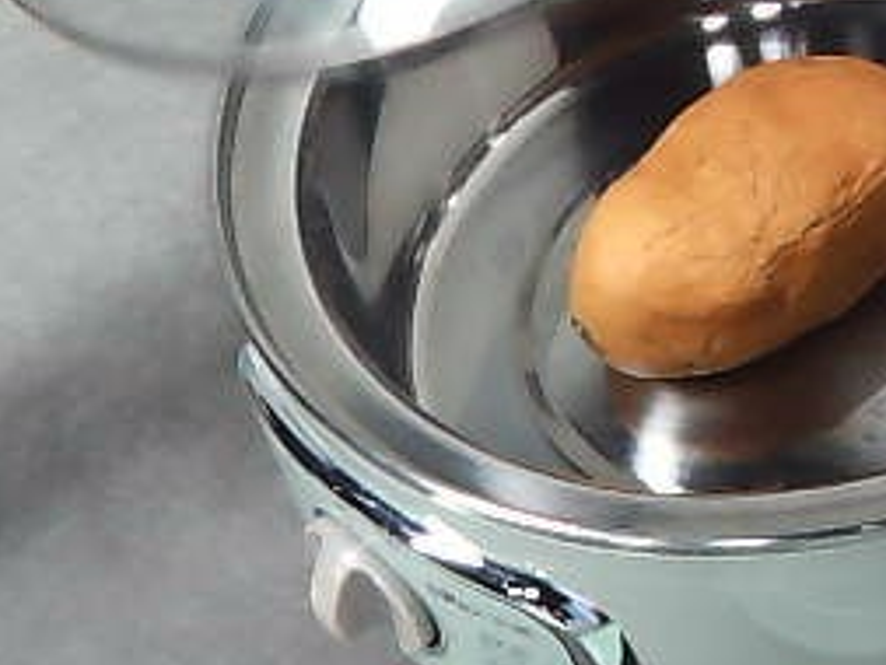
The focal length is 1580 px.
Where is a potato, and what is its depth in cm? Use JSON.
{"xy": [789, 187], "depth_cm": 35.3}
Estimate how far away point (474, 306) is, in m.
0.44
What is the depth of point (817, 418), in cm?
39.7
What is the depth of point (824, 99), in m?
0.36
